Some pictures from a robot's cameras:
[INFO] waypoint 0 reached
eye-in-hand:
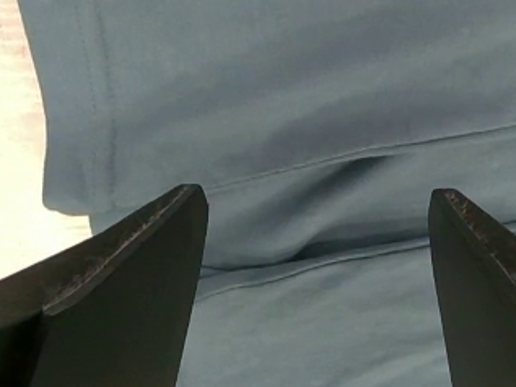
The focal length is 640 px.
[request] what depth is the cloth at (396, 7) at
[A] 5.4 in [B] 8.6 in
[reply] B
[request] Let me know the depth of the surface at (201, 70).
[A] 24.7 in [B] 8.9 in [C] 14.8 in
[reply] B
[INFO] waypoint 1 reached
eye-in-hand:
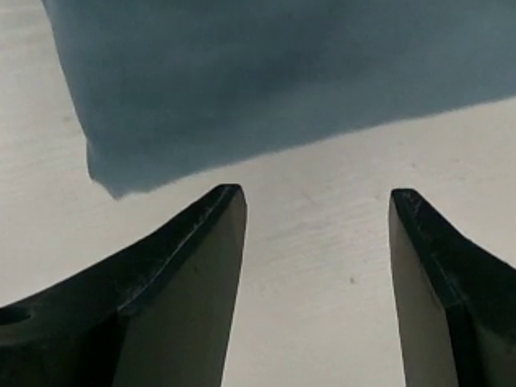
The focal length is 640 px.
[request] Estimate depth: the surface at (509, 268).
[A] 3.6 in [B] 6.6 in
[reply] A
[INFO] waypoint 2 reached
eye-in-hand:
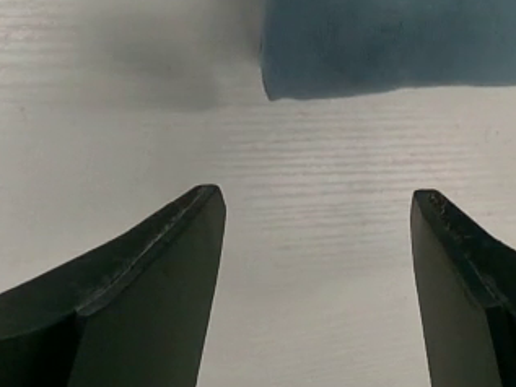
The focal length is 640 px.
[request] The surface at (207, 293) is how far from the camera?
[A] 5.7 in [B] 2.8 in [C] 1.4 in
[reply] A
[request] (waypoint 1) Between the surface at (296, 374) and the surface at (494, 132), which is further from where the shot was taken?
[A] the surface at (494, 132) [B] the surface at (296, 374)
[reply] B
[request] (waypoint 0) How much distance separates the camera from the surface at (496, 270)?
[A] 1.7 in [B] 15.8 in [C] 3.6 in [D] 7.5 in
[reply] C
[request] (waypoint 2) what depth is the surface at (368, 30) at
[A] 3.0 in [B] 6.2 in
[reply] B
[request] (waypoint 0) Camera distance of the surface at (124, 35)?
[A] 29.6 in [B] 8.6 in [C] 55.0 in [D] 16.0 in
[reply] B
